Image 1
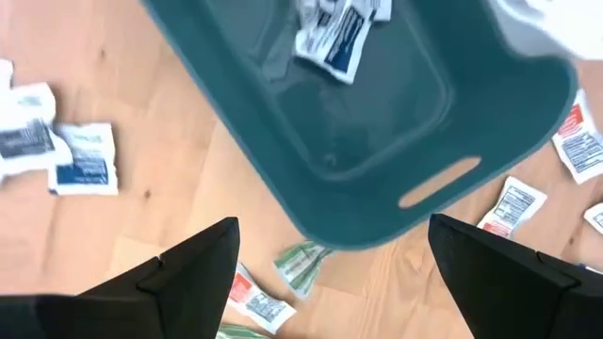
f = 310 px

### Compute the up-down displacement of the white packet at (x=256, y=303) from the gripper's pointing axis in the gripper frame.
Should be 0.116 meters down.

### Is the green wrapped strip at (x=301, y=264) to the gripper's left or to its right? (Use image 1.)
The answer is left.

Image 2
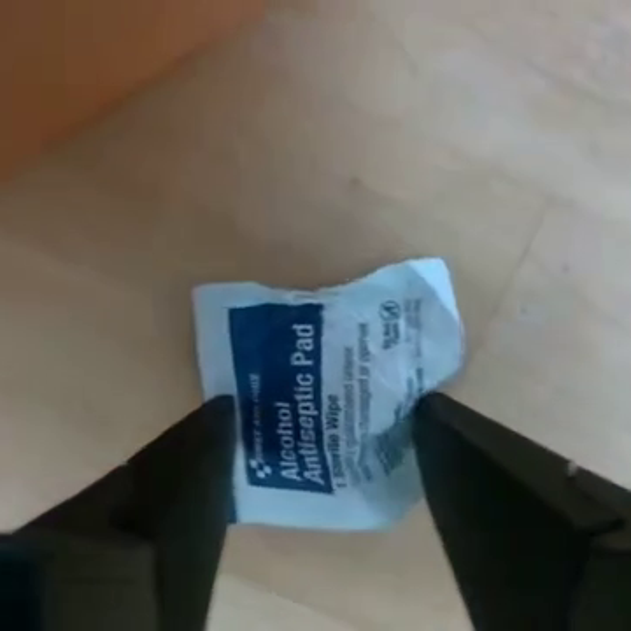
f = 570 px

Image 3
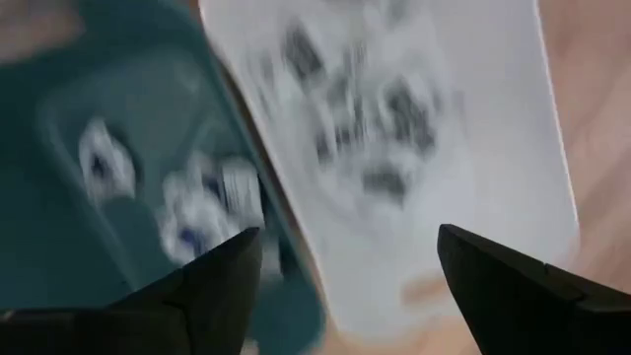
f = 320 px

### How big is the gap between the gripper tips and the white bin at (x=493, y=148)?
The fingertips are 0.174 meters from the white bin at (x=493, y=148).

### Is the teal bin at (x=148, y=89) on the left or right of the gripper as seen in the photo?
I'd say left.

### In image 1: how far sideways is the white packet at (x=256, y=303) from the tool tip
Approximately 0.046 meters to the left.

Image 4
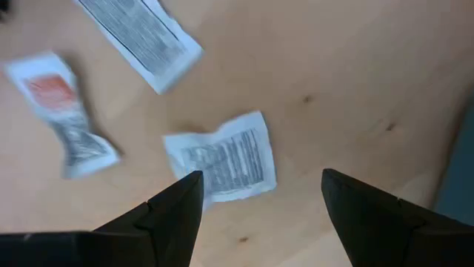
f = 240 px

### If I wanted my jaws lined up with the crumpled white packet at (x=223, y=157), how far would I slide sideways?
Estimate: 0.019 meters to the left.

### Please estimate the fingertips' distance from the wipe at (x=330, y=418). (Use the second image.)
The wipe at (x=330, y=418) is 0.015 meters away.

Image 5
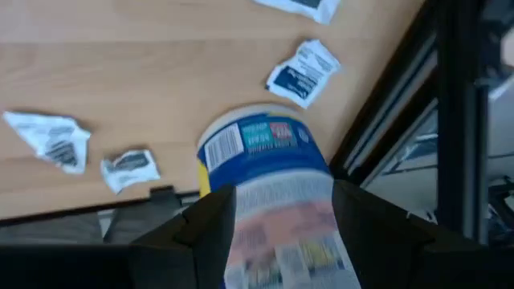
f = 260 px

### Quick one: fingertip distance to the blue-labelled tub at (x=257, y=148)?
I estimate 0.072 meters.

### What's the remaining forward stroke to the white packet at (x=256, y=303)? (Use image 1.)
Looks like 0.085 meters.

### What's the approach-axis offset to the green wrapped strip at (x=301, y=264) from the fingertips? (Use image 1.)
Roughly 0.093 meters ahead of the tips.

